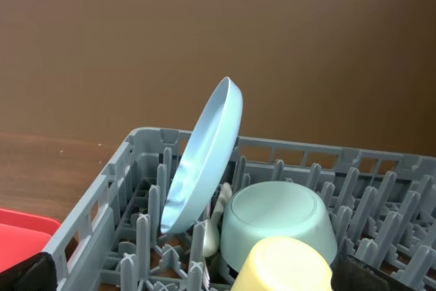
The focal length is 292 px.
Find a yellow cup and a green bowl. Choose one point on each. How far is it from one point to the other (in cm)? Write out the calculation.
Yellow cup: at (282, 283), depth ≈ 18.0 cm
Green bowl: at (278, 220), depth ≈ 26.3 cm
Difference in the image plane ≈ 3.1 cm
Depth difference = 26.3 − 18.0 = 8.3 cm
Total distance = √(difference in the image plane² + depth difference²) = √(3.1² + 8.3²) = 8.9 cm
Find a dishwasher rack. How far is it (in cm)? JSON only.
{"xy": [116, 170], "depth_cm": 34.7}
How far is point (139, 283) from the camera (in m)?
0.291
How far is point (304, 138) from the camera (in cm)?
59.0
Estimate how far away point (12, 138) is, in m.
0.614
